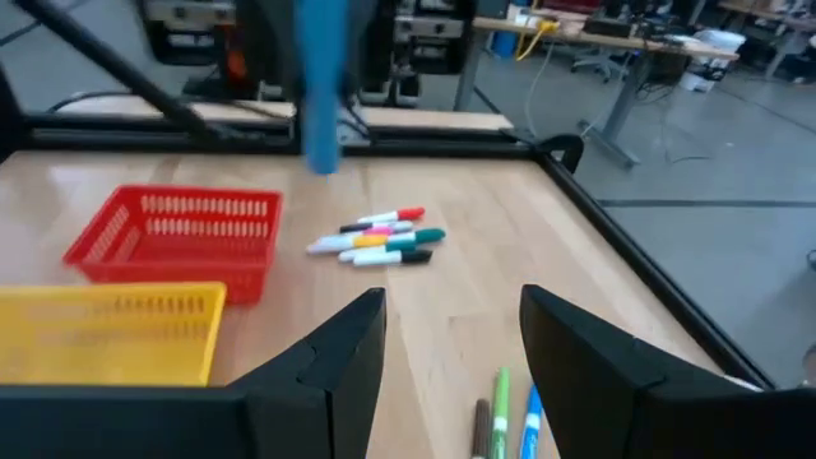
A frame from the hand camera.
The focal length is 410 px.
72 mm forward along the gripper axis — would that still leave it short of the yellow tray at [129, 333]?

Yes.

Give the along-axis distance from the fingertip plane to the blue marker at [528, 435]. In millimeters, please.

138 mm.

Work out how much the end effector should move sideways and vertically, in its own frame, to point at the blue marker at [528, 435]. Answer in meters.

0.077 m right / 0.194 m down.

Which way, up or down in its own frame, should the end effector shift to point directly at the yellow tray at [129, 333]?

Down.

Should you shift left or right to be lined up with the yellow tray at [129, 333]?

Left.

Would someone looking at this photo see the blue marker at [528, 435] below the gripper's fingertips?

Yes.

